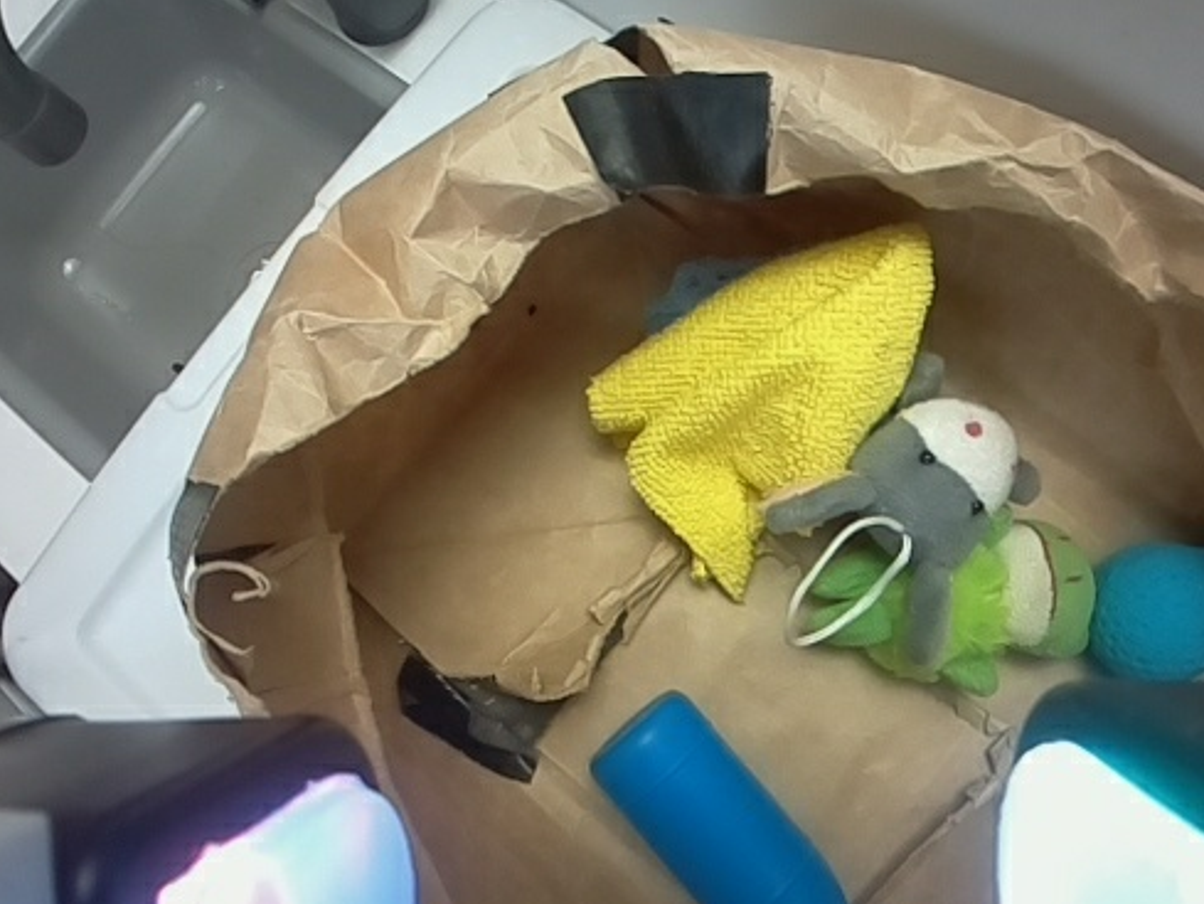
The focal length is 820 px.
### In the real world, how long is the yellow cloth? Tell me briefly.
At its longest, the yellow cloth measures roughly 87 mm.

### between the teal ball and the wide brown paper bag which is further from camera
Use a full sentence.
From the camera's viewpoint, the farther of the teal ball and the wide brown paper bag is the teal ball.

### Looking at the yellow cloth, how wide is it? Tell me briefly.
The breadth of the yellow cloth is about 54 mm.

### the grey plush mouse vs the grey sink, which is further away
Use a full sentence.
Comparing the grey sink and the grey plush mouse, the more distant object is the grey sink.

